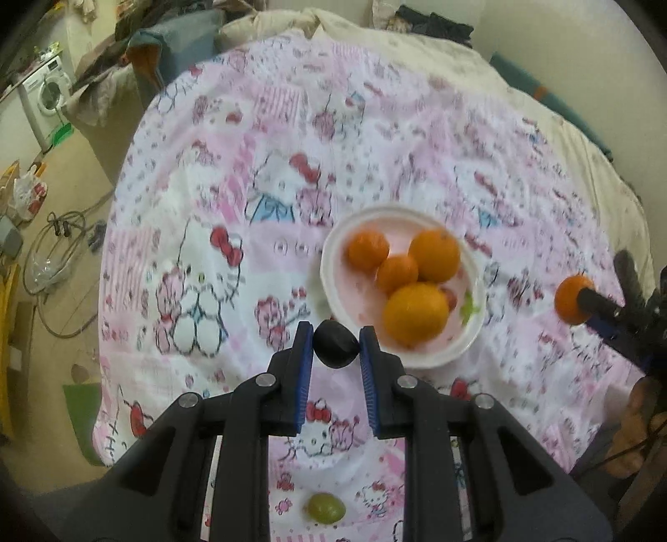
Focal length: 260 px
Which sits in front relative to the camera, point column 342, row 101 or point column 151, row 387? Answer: Point column 151, row 387
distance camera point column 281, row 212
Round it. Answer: 28 centimetres
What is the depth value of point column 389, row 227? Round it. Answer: 31 centimetres
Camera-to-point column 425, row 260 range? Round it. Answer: 26 centimetres
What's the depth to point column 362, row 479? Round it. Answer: 17 centimetres
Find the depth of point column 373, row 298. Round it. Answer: 27 centimetres
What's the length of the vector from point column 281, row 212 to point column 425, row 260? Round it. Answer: 17 centimetres
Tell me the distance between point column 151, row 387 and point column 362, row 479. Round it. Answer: 21 centimetres
